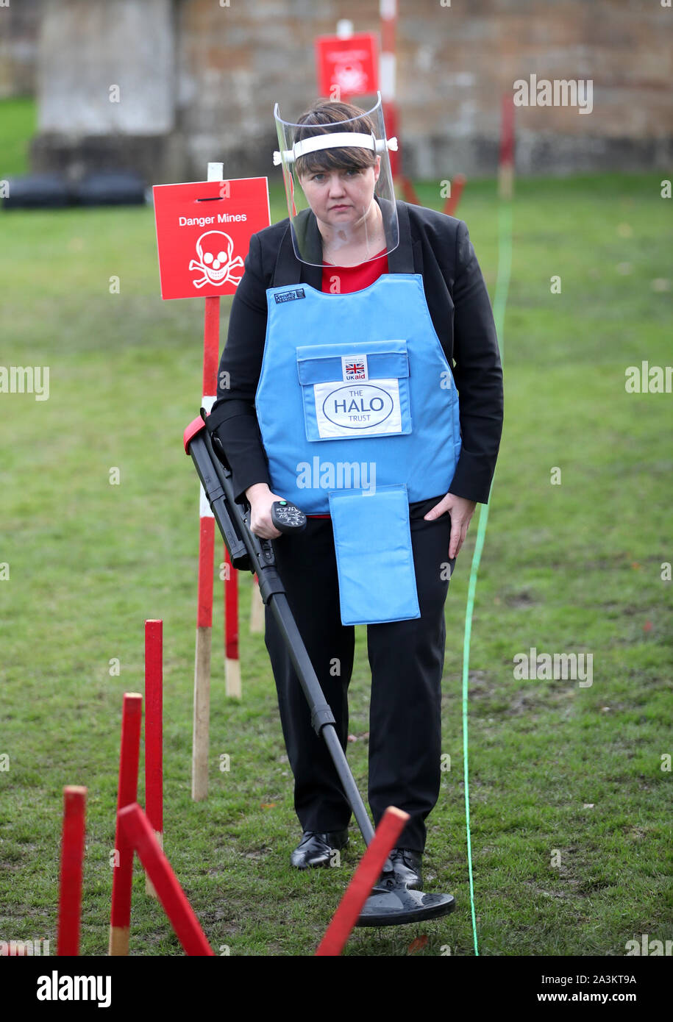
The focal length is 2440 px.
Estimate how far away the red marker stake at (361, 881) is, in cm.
503.9
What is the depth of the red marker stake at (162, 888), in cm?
510.2
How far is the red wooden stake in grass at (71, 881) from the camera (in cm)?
492.2
